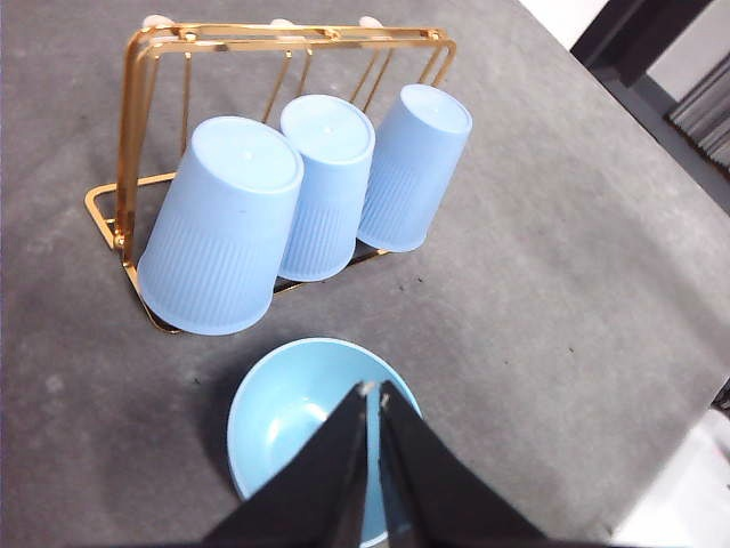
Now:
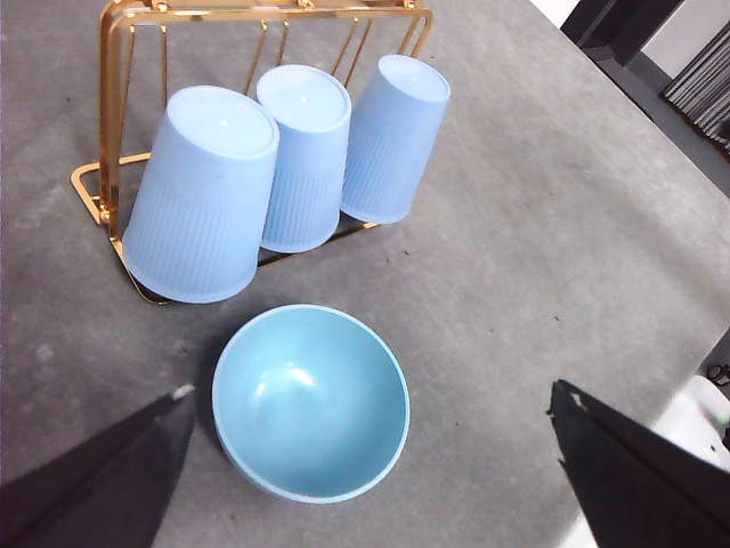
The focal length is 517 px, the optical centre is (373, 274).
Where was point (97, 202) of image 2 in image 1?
[111, 226]
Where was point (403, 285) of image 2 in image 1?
[417, 314]
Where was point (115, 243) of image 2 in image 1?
[129, 269]
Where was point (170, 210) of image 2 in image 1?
[190, 243]
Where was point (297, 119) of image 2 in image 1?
[320, 151]
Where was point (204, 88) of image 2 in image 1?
[229, 119]
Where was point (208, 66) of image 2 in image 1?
[224, 87]
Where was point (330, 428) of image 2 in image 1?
hidden
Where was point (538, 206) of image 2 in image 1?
[552, 233]
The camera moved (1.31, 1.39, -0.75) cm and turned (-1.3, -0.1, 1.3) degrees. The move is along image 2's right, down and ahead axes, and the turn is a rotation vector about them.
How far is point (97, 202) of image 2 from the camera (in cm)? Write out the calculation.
In image 1: (111, 226)
Lens distortion: small
Without the rotation = (111, 226) rotated by (1.3, 0.1, -1.3) degrees = (110, 220)
Shift in y = 220 - 202 = 18 px
Pixels from centre = 220 - 274 = -54 px
Depth = (focal length × move down - pixels from centre × move ahead) / shift = (517 × 1.39 - (-54) × (-0.75)) / 18 = (718.63 - 40.5) / 18 = 678.13 / 18 = 37.7 cm
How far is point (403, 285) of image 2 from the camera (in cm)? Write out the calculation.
In image 1: (417, 314)
Lens distortion: small
Without the rotation = (417, 314) rotated by (1.3, 0.1, -1.3) degrees = (419, 301)
Shift in x = 419 - 403 = 16 px
Pixels from centre = 419 - 373 = 46 px
Depth = (focal length × move right - pixels from centre × move ahead) / shift = (517 × 1.31 - 46 × (-0.75)) / 16 = (677.27 - (-34.5)) / 16 = 711.77 / 16 = 44.5 cm
